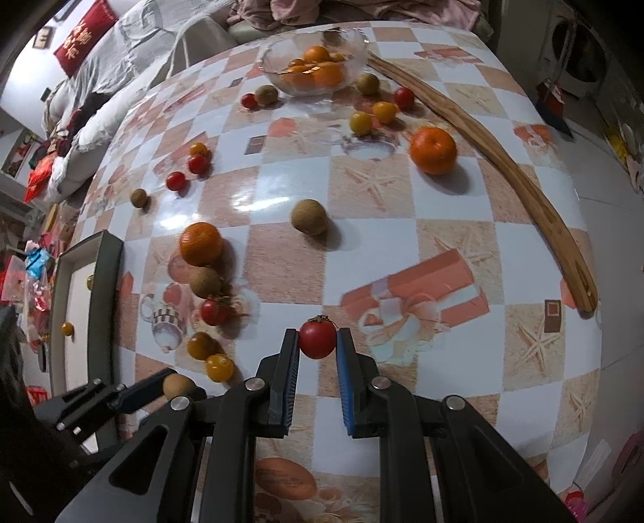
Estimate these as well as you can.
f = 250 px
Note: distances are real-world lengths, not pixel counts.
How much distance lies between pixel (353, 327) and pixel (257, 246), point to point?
9.7 cm.
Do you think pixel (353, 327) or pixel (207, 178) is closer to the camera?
Pixel (353, 327).
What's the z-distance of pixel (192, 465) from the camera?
5.0 cm.
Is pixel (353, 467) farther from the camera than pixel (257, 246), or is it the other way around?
Pixel (257, 246).
